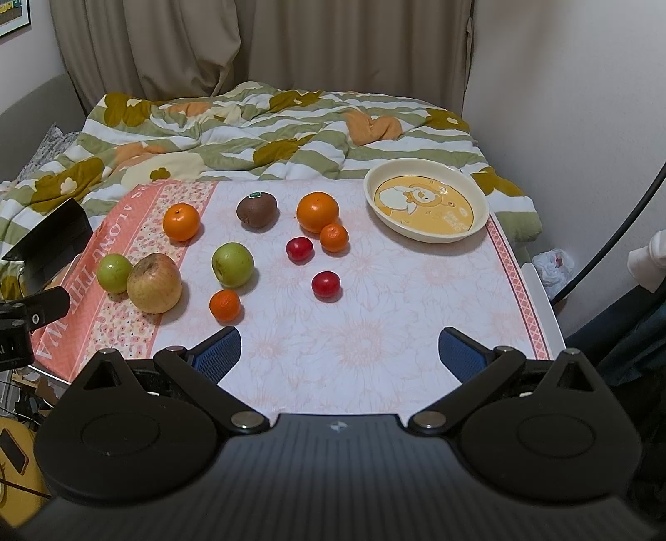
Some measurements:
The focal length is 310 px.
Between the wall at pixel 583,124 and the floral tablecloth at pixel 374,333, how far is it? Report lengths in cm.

83.9

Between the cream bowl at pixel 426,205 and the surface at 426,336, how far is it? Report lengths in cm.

22.9

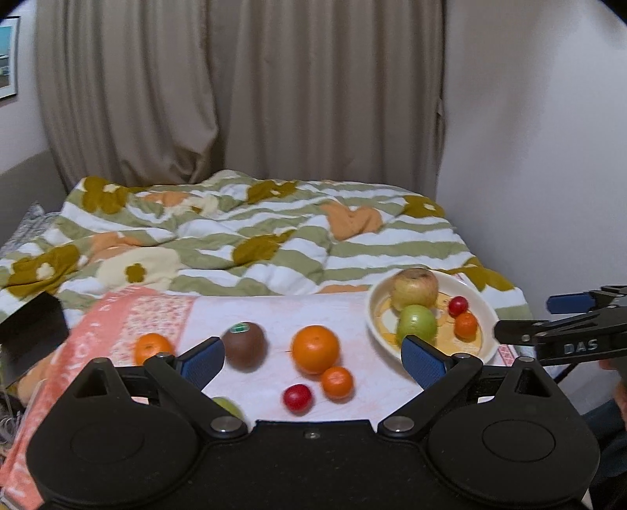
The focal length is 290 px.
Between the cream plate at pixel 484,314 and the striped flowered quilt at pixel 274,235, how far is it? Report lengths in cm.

68.8

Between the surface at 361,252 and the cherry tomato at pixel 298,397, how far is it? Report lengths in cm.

66.5

